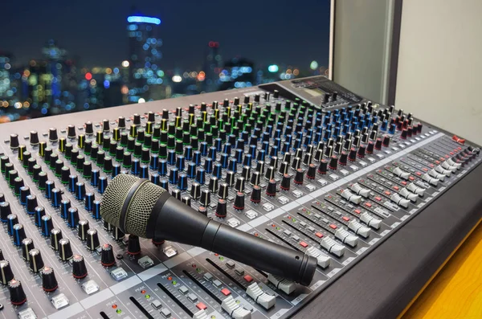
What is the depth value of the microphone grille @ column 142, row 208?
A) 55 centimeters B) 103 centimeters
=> A) 55 centimeters
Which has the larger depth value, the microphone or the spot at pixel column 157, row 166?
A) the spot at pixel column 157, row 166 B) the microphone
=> A) the spot at pixel column 157, row 166
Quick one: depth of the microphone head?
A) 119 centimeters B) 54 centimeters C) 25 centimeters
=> B) 54 centimeters
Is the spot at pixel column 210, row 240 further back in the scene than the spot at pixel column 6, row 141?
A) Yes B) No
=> B) No
